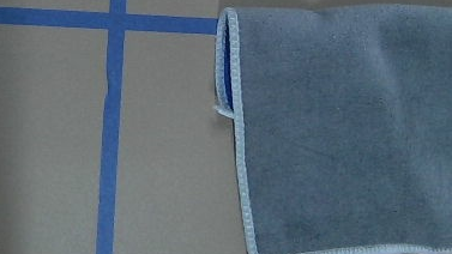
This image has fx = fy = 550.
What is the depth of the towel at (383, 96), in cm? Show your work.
True size ≈ 15.7 cm
Edge pixels: (381, 4), (388, 252)
Size in pixels = √((388 - 381)² + (252 - 4)²) = 248 px
Distance from the camera = focal length × true size / size in pixels = 550 × 15.7 / 248 = 34.8 cm
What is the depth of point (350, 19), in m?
0.333
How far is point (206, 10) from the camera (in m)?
0.340
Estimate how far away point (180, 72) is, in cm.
33.8
